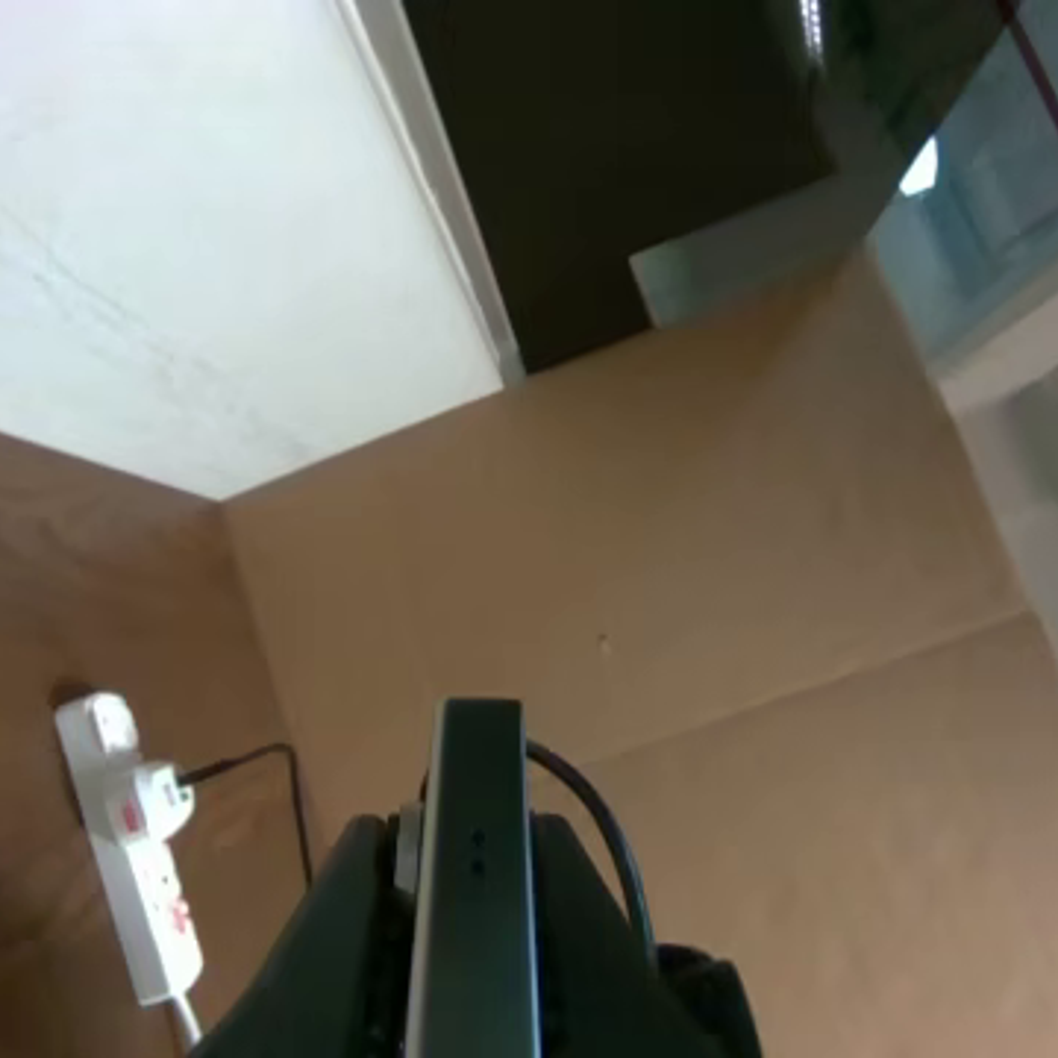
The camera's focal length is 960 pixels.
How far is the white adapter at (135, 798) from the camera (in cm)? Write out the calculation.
Real size ~ 20.6 cm
Edges: (105, 693), (190, 983)
Size in the image = sqrt((190 - 105)**2 + (983 - 693)**2) = 302 px
Depth = focal length * real size / size in the image = 960 * 20.6 / 302 = 65.5 cm
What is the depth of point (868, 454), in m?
0.967
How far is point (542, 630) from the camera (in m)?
1.010
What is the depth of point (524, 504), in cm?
103.1
